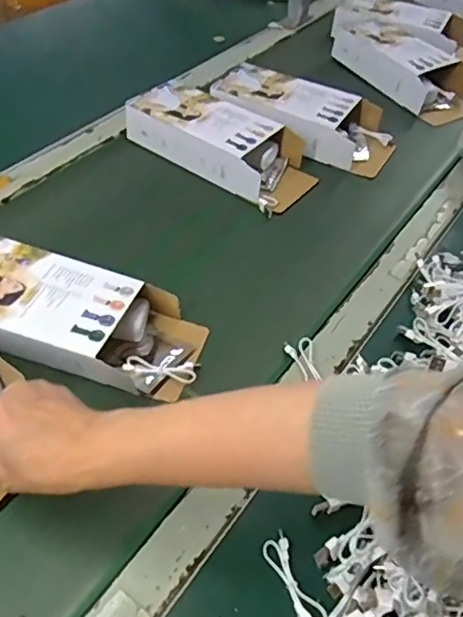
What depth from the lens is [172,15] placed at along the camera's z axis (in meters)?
1.251

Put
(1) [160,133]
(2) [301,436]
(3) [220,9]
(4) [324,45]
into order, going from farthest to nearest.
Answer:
(3) [220,9] > (4) [324,45] > (1) [160,133] > (2) [301,436]

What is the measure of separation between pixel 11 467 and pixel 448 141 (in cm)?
72.2

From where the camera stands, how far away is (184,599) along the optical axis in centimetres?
37.8

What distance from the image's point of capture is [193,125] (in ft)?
2.309

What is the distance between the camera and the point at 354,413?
282mm

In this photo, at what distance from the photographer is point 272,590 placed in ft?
1.268

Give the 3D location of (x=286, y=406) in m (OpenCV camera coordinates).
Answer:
(0.031, 0.055, 0.309)

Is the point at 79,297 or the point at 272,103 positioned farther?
the point at 272,103

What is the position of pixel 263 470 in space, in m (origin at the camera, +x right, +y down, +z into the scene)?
(0.018, 0.092, 0.313)

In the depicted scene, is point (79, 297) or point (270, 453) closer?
point (270, 453)

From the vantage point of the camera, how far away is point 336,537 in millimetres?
399

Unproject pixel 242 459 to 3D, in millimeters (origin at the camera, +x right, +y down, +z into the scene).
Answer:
(6, 86, 314)

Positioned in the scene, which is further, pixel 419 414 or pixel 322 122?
pixel 322 122

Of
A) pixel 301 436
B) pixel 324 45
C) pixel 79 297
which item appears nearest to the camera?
pixel 301 436

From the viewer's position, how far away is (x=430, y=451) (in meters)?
0.264

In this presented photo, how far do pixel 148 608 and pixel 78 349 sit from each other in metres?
0.205

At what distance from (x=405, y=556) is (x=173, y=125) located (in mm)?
573

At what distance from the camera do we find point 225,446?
1.035 ft

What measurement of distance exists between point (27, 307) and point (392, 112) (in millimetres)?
639

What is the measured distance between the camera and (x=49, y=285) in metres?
0.509

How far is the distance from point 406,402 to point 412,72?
729 millimetres
